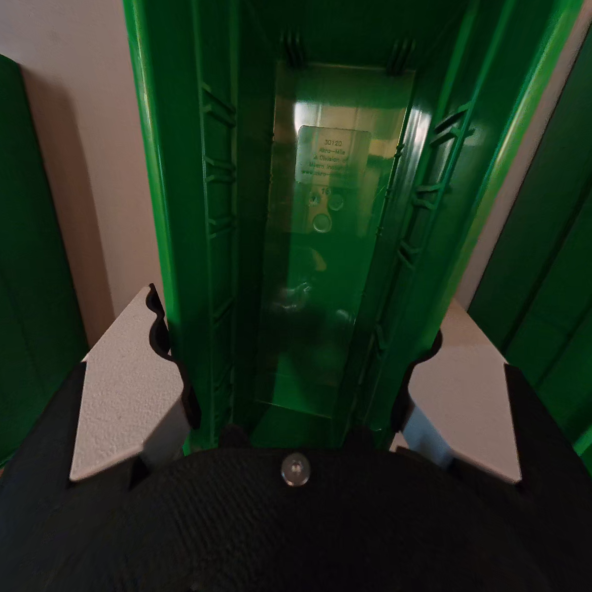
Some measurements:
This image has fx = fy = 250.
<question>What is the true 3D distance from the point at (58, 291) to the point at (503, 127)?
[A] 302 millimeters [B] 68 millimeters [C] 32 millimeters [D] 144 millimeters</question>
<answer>A</answer>
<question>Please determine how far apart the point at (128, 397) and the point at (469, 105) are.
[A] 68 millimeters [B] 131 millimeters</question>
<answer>B</answer>
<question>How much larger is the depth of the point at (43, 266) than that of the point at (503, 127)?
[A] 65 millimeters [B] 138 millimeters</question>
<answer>B</answer>
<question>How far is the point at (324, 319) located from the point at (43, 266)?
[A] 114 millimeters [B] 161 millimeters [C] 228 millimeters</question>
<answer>C</answer>
